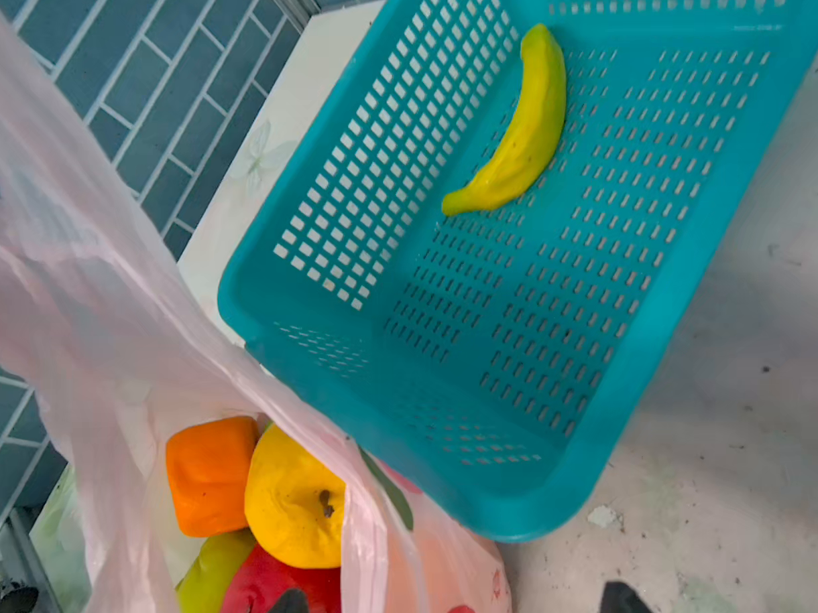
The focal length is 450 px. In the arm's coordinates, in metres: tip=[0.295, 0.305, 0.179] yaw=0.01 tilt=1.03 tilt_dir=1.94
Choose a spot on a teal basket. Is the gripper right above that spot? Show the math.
Teal basket: at (469, 337)
Going straight down, the gripper lands at: (611, 598)
Offset right in the picture ~ -0.069 m
Offset up in the picture ~ 0.148 m
Picture right, in the arm's axes = (cos(yaw), sin(yaw)) = (cos(0.01), sin(0.01)) = (1.000, 0.010)
Picture up, in the arm's axes = (-sin(yaw), cos(yaw)) = (-0.010, 1.000)
Move = offset right * picture right + offset up * picture up = -0.069 * (1.000, 0.010) + 0.148 * (-0.010, 1.000) = (-0.070, 0.147) m
Goal = tip + move = (0.295, 0.305) + (-0.070, 0.147) = (0.225, 0.452) m
Distance to move = sqrt((-0.070)**2 + 0.147**2) = 0.163 m
Lined up (within 0.02 m)? 0.163 >= 0.02, so no
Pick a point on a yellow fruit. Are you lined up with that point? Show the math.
Yellow fruit: at (296, 496)
Going straight down, the gripper lands at: (611, 598)
Offset right in the picture ~ -0.115 m
Offset up in the picture ~ 0.040 m
Picture right, in the arm's axes = (cos(yaw), sin(yaw)) = (cos(0.01), sin(0.01)) = (1.000, 0.010)
Picture up, in the arm's axes = (-sin(yaw), cos(yaw)) = (-0.010, 1.000)
Move = offset right * picture right + offset up * picture up = -0.115 * (1.000, 0.010) + 0.040 * (-0.010, 1.000) = (-0.115, 0.039) m
Goal = tip + move = (0.295, 0.305) + (-0.115, 0.039) = (0.180, 0.344) m
Distance to move = sqrt((-0.115)**2 + 0.039**2) = 0.121 m
Lined up (within 0.02 m)? 0.121 >= 0.02, so no
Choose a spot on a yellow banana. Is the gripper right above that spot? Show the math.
Yellow banana: at (528, 148)
Going straight down, the gripper lands at: (611, 598)
Offset right in the picture ~ -0.004 m
Offset up in the picture ~ 0.251 m
Picture right, in the arm's axes = (cos(yaw), sin(yaw)) = (cos(0.01), sin(0.01)) = (1.000, 0.010)
Picture up, in the arm's axes = (-sin(yaw), cos(yaw)) = (-0.010, 1.000)
Move = offset right * picture right + offset up * picture up = -0.004 * (1.000, 0.010) + 0.251 * (-0.010, 1.000) = (-0.007, 0.251) m
Goal = tip + move = (0.295, 0.305) + (-0.007, 0.251) = (0.288, 0.556) m
Distance to move = sqrt((-0.007)**2 + 0.251**2) = 0.251 m
Lined up (within 0.02 m)? 0.251 >= 0.02, so no
